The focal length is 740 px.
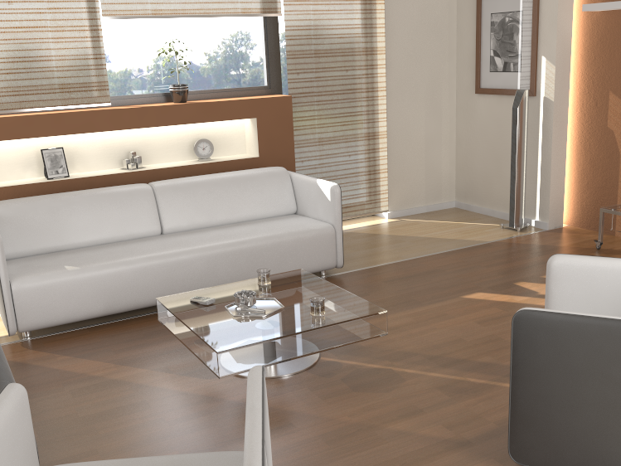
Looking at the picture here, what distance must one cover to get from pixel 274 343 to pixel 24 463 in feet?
4.64

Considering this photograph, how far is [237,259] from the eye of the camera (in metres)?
4.79

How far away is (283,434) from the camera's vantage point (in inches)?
121

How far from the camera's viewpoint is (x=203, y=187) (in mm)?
5264

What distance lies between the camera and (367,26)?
639 centimetres

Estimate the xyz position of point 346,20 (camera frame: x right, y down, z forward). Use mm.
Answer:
(310, -1798, 6279)

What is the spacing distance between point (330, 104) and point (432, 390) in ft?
11.5

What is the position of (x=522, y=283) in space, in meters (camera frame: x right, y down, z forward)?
(1.42, 0.33, 4.87)

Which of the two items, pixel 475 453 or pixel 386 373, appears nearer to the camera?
pixel 475 453

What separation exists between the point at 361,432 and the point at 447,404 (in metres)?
0.46

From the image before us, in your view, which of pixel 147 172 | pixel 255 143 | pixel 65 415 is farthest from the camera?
pixel 255 143

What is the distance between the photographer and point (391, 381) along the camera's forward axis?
3.52m

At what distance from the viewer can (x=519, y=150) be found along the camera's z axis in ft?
20.0

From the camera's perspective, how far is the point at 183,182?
5.23 meters

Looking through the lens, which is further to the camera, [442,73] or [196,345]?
[442,73]

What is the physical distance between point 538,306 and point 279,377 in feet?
5.75

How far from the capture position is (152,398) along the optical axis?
3475 millimetres

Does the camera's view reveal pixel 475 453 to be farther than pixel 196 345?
No

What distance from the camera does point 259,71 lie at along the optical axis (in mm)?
6273

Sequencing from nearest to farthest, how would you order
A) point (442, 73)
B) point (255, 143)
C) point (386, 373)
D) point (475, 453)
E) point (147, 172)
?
1. point (475, 453)
2. point (386, 373)
3. point (147, 172)
4. point (255, 143)
5. point (442, 73)

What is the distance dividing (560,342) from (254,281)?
2.06 metres

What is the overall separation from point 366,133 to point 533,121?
1.44 m

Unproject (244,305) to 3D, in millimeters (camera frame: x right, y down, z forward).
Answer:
(-334, 366, 3705)
